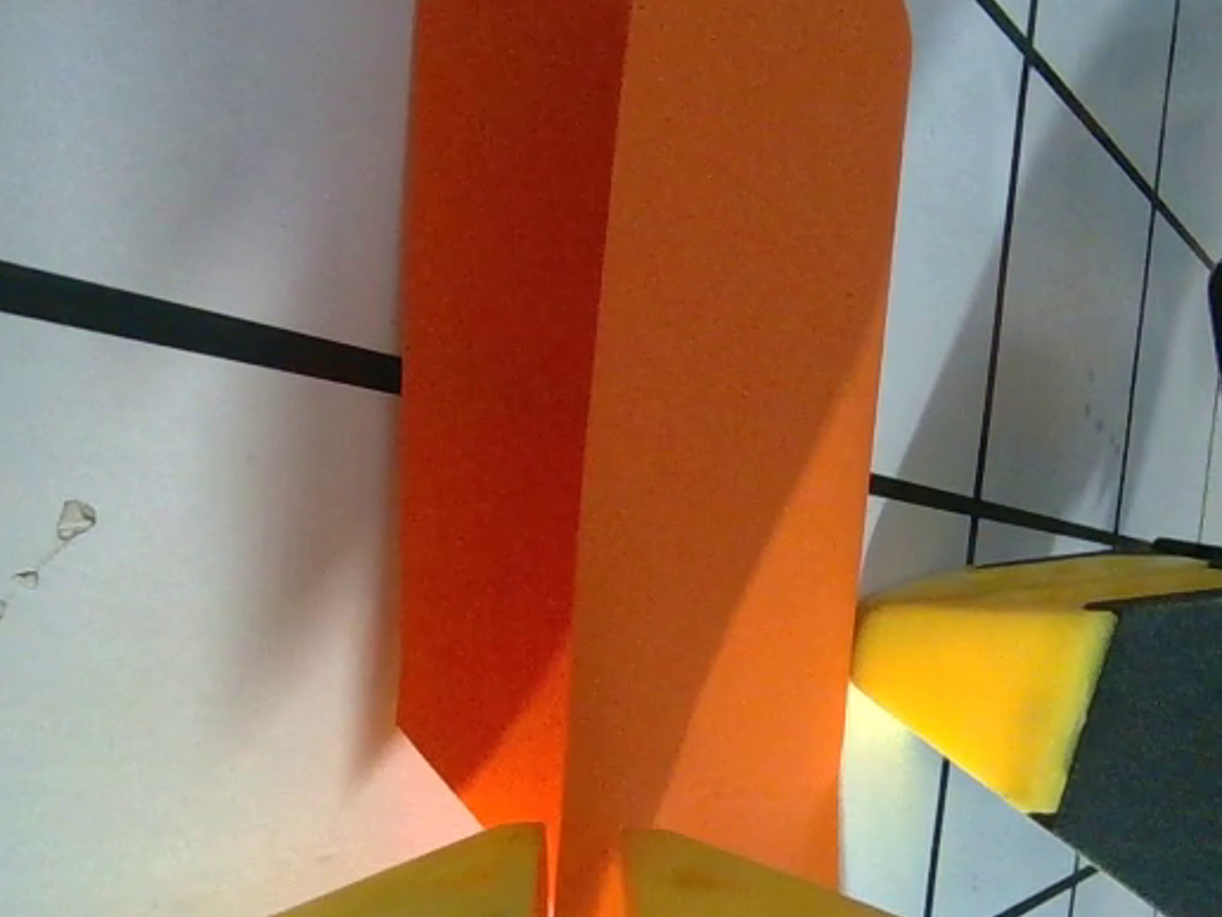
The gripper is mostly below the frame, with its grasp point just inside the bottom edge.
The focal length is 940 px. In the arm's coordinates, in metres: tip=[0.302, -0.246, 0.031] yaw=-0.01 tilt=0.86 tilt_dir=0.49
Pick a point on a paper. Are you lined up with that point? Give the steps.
Paper: pixel (737, 385)
Where the gripper would land if lowered vertically: (469, 824)
Offset right in the image ≈ 0.044 m
Offset up in the image ≈ 0.051 m
Image right, in the arm's axes = (cos(yaw), sin(yaw)) = (cos(-0.01), sin(-0.01)) = (1.000, -0.010)
Image up, in the arm's axes = (-sin(yaw), cos(yaw)) = (0.010, 1.000)
Move = offset right · image right + offset up · image up = 0.044 · (1.000, -0.010) + 0.051 · (0.010, 1.000) = (0.045, 0.051) m
New position = tip + move = (0.302, -0.246) + (0.045, 0.051) = (0.347, -0.195) m
Length of the move = √(0.045² + 0.051²) = 0.068 m
Lined up (within 0.02 m)? 0.068 ≥ 0.02, so no
